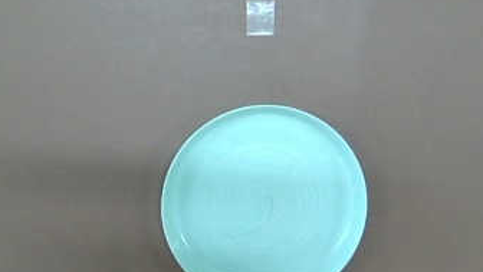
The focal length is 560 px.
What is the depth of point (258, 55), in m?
0.49
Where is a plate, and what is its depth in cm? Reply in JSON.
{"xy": [263, 206], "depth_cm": 51.2}
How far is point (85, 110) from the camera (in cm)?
49.0
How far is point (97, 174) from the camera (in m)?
0.50
